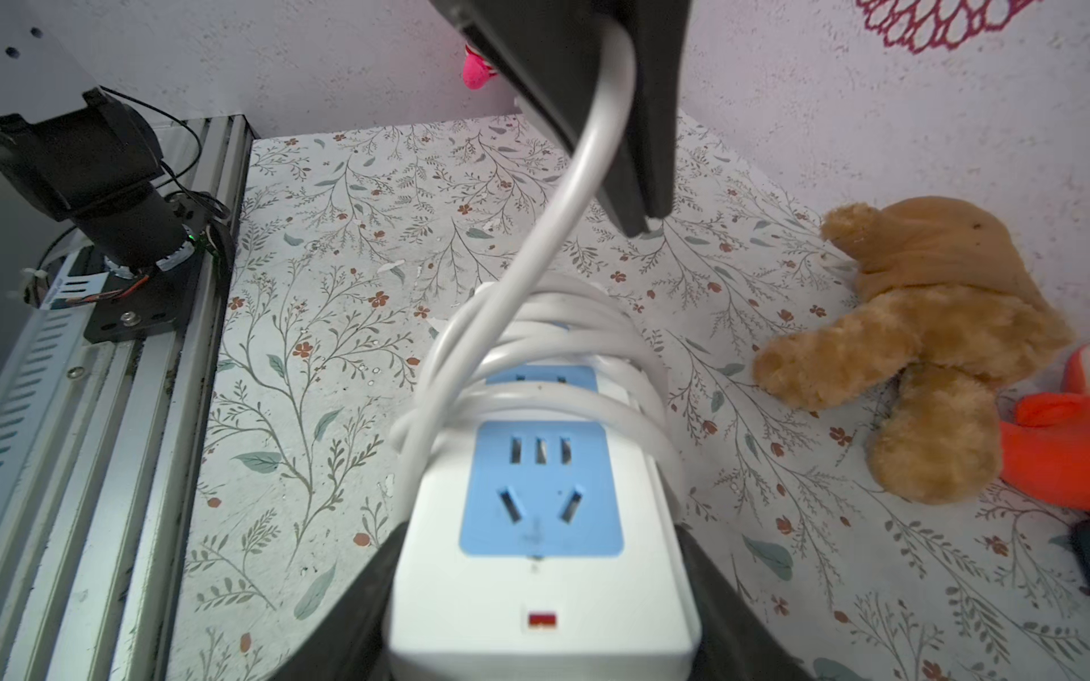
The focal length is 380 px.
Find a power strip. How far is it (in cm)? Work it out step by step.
Location: (543, 583)
Edge pixels: (403, 545), (677, 545)
Apparent size = 677 - 403 = 274 px
Actual size ≈ 5.5 cm
Distance = focal length × actual size / apparent size = 380 × 5.5 / 274 = 7.6 cm
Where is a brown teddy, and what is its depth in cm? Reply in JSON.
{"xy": [955, 320], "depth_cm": 28.3}
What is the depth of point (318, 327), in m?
0.353
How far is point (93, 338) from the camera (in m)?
0.319
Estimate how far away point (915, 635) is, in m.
0.240
